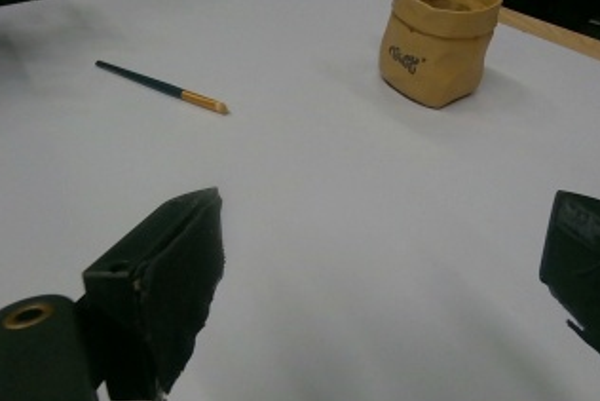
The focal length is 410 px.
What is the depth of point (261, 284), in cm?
21.1
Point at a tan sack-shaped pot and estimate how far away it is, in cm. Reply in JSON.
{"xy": [441, 25], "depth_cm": 27.9}
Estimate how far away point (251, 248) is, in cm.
22.7
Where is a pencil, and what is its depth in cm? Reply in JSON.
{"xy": [162, 86], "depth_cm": 33.7}
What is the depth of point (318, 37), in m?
0.42
